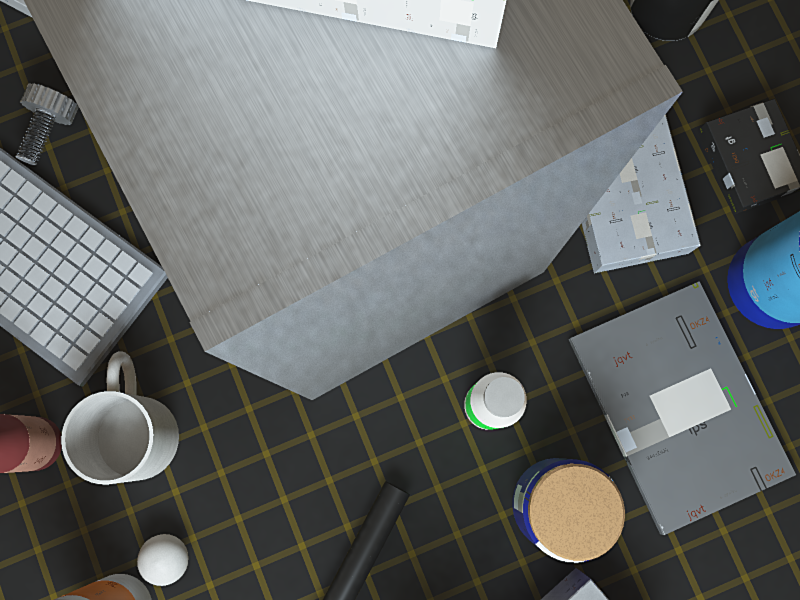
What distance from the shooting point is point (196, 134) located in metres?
0.408

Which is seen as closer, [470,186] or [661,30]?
[470,186]

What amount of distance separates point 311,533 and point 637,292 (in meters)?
0.369

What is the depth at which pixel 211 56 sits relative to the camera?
0.414 metres

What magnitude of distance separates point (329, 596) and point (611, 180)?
441 millimetres

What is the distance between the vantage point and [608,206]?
806mm

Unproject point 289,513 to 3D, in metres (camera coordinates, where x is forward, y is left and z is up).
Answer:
(0.802, 0.099, -0.191)

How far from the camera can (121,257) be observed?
0.824m

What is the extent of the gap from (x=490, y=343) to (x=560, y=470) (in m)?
0.157

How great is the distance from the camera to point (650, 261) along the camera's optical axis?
32.81 inches

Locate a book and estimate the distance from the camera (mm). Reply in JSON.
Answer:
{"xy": [681, 408], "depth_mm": 802}

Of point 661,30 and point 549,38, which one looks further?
point 661,30

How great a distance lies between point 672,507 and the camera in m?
0.788

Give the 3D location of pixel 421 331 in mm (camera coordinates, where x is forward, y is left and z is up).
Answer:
(762, -18, -27)

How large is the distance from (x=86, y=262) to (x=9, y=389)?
136 millimetres

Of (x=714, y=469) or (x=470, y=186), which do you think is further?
(x=714, y=469)

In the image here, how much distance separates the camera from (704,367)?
80.7 cm

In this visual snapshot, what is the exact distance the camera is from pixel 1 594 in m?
0.794

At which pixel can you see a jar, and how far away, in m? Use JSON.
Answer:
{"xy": [569, 509], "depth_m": 0.701}
